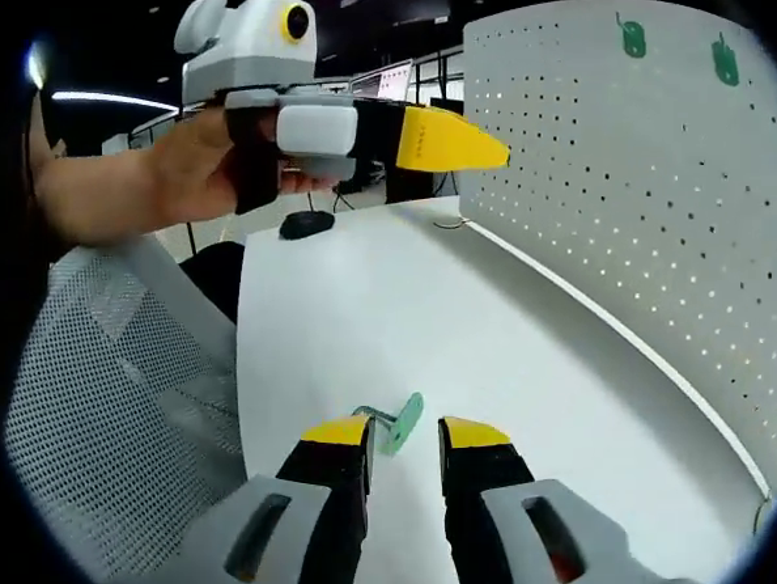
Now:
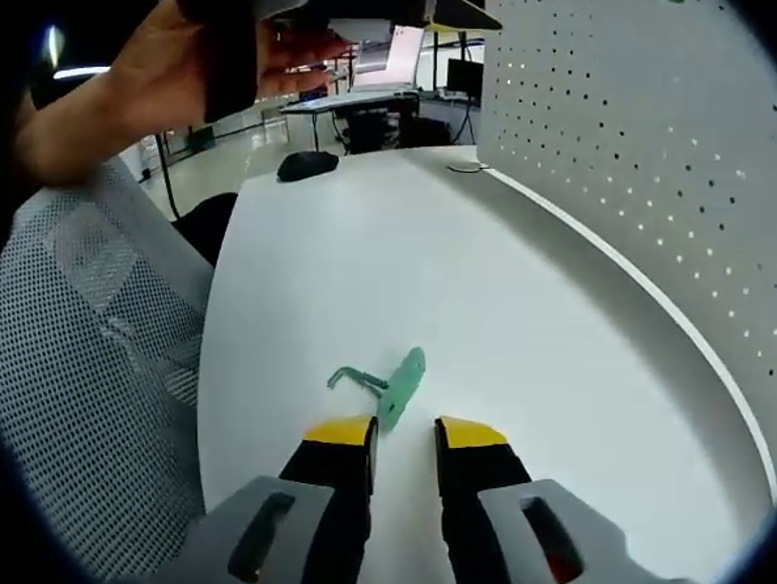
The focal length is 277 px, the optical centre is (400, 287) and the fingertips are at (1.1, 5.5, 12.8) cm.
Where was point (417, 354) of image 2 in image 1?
[417, 397]
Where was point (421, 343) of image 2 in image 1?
[420, 387]
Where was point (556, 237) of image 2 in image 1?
[535, 293]
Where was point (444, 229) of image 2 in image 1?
[432, 288]
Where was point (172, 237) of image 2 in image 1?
[192, 292]
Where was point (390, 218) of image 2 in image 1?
[386, 278]
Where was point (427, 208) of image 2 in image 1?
[417, 268]
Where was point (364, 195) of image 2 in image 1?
[361, 253]
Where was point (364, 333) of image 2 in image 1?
[373, 379]
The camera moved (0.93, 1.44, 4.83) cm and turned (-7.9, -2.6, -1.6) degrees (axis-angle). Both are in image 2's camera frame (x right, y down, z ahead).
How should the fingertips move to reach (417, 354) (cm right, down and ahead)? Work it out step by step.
Match in image 1: (417, 397)
Lens distortion: small
Corrected for the turn = (417, 397) rotated by (7.9, 2.6, 1.6) degrees = (426, 356)
Shift in x = 426 − 417 = 9 px, too small to triangulate
Estimated depth ≈ 13.5 cm
Right of the camera = (x − centre x) × depth ÷ focal length = (417 − 400) × 13.5 ÷ 277 = 0.8 cm
Down from the camera = (y − centre y) × depth ÷ focal length = (354 − 287) × 13.5 ÷ 277 = 3.3 cm
Offset = (right, down, depth) − fingertips = (0.8, 3.3, 13.5) − (1.1, 5.5, 12.8) = (-0.3, -2.2, 0.7) cm
Between the fingers? no
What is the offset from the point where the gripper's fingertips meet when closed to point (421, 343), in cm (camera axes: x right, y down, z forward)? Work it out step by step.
Match in image 1: (420, 387)
Lens distortion: small
Corrected for the turn = (420, 387) rotated by (7.9, 2.6, 1.6) degrees = (429, 347)
Shift in x = 429 − 421 = 8 px, too small to triangulate
Estimated depth ≈ 16.1 cm
Right of the camera = (x − centre x) × depth ÷ focal length = (421 − 400) × 16.1 ÷ 277 = 1.2 cm
Down from the camera = (y − centre y) × depth ÷ focal length = (343 − 287) × 16.1 ÷ 277 = 3.3 cm
Offset = (right, down, depth) − fingertips = (1.2, 3.3, 16.1) − (1.1, 5.5, 12.8) = (0.1, -2.2, 3.3) cm
Between the fingers? no
